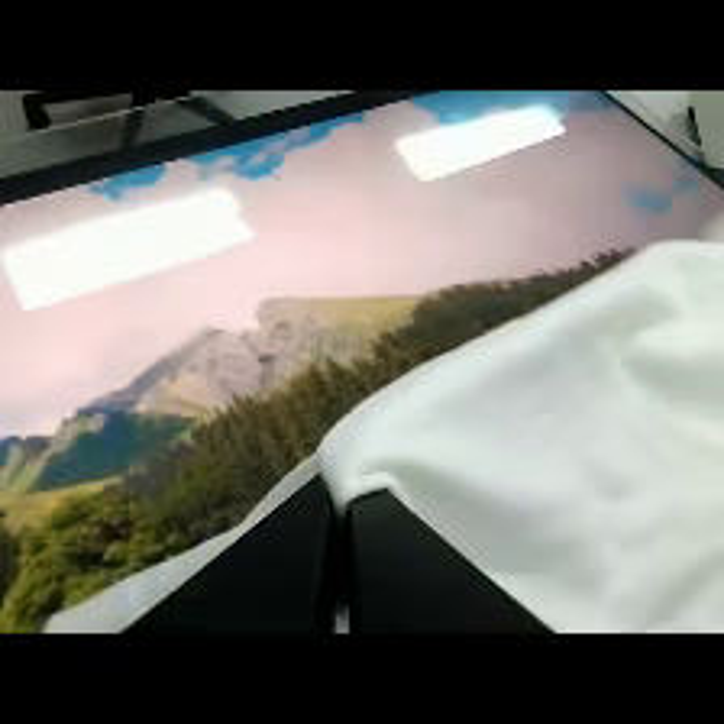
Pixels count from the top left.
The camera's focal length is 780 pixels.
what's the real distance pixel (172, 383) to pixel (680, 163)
About 82.5 centimeters.
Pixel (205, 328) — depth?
Maybe 86.0 centimeters.
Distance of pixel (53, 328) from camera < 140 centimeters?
Yes.
